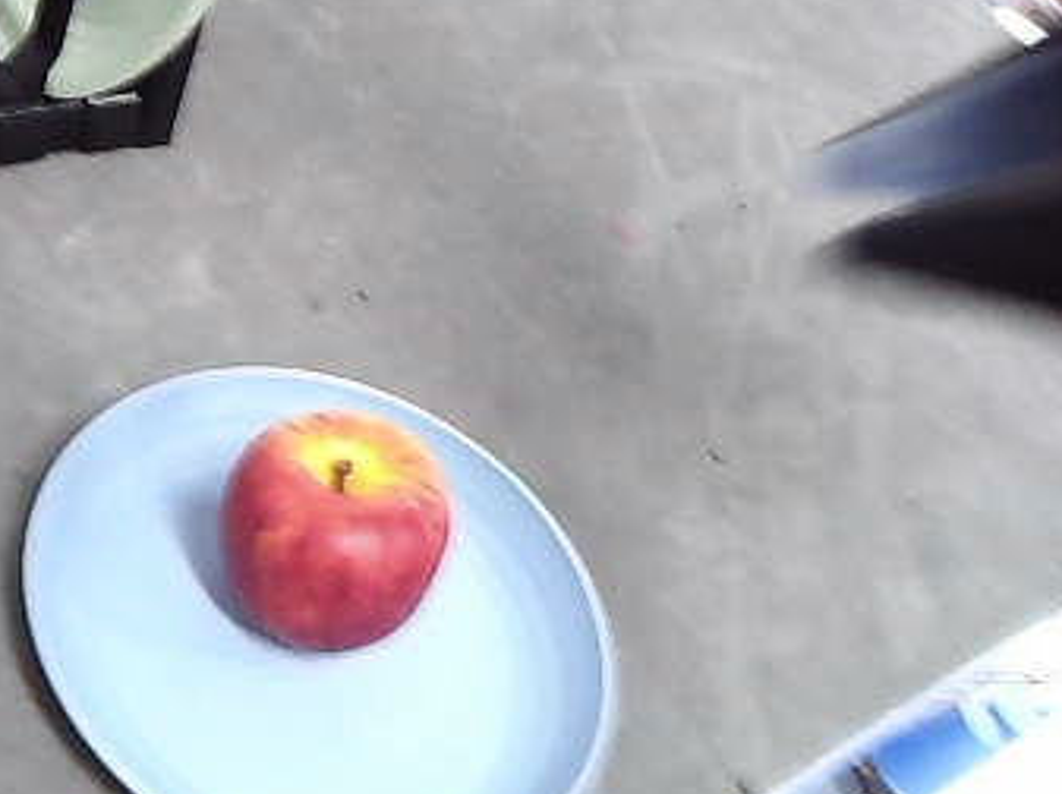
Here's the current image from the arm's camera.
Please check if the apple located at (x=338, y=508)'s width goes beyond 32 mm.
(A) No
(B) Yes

B

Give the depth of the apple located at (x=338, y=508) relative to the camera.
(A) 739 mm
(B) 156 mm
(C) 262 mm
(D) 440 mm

D

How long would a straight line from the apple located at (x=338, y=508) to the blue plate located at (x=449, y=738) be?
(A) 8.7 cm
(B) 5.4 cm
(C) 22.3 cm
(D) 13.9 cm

A

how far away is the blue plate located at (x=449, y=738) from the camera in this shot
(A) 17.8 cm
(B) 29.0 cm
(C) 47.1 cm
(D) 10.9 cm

C

